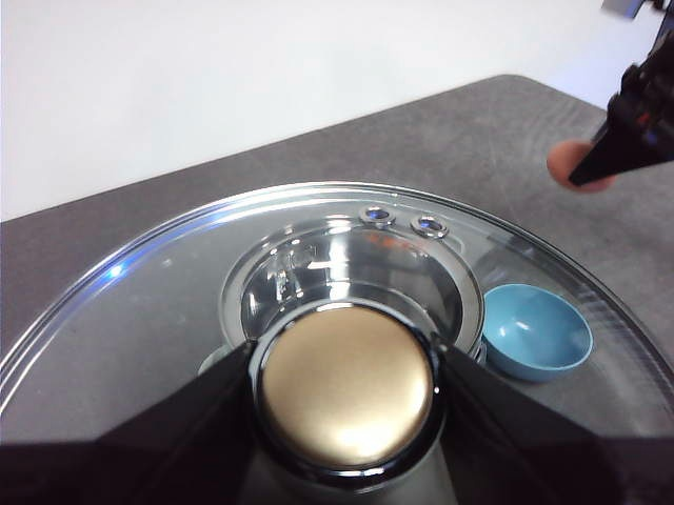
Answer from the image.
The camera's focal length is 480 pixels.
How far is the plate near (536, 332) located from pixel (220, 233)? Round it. Approx. 44 centimeters
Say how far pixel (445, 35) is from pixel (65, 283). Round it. Approx. 86 centimeters
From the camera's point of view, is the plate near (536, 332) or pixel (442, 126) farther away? Pixel (442, 126)
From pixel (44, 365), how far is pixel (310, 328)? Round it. Approx. 12 centimeters
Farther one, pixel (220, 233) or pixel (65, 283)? Pixel (65, 283)
